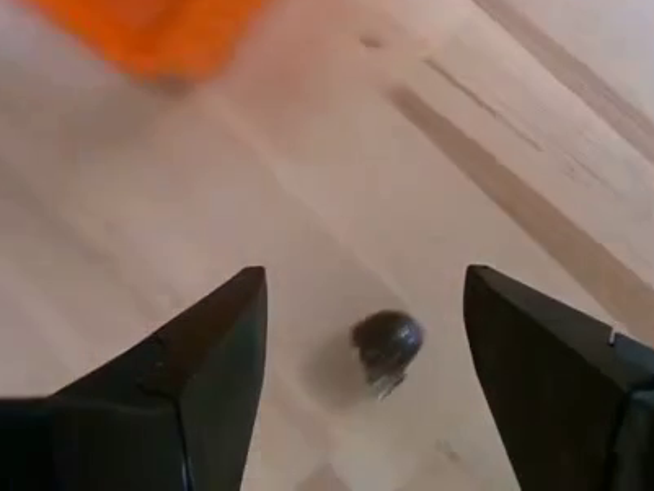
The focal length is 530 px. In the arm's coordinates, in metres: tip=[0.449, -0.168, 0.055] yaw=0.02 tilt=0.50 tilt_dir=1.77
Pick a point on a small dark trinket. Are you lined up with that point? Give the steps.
Small dark trinket: pixel (387, 343)
Where the gripper would land: (374, 279)
Gap right in the image ≈ 0.004 m
Gap up in the image ≈ -0.020 m
Image right, in the arm's axes = (cos(yaw), sin(yaw)) = (cos(0.02), sin(0.02)) = (1.000, 0.020)
Image up, in the arm's axes = (-sin(yaw), cos(yaw)) = (-0.020, 1.000)
Move = gap right × image right + gap up × image up = 0.004 × (1.000, 0.020) + (-0.020) × (-0.020, 1.000) = (0.004, -0.020) m
New position = tip + move = (0.449, -0.168) + (0.004, -0.020) = (0.453, -0.188) m
Distance to move = √(0.004² + (-0.020)²) = 0.02040 m
Lined up (within 0.02 m)? 0.02040 ≥ 0.02, so no
